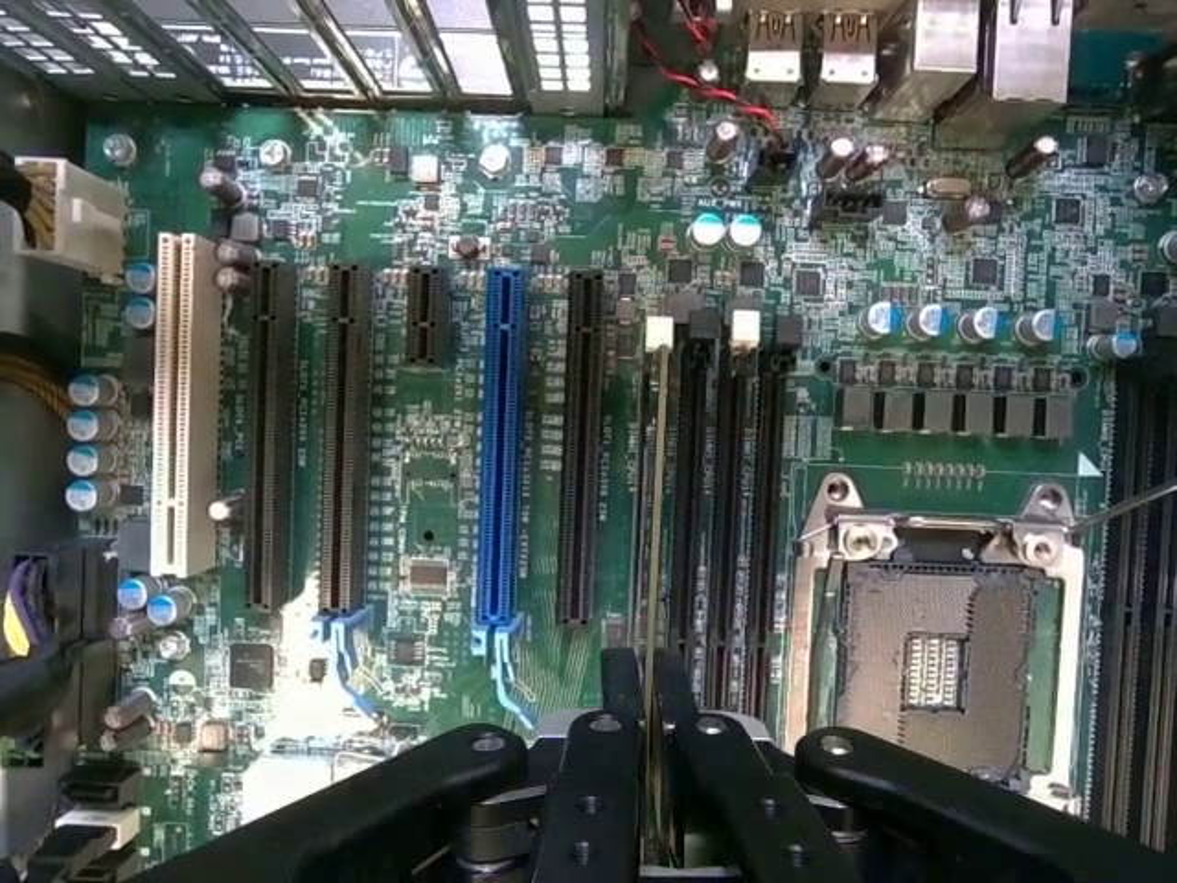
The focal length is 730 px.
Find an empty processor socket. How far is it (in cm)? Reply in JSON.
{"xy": [938, 644], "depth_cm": 18.9}
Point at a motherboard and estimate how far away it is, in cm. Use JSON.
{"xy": [552, 368], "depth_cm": 19.1}
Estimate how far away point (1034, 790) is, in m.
0.190
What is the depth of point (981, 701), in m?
0.189
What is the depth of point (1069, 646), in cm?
18.9
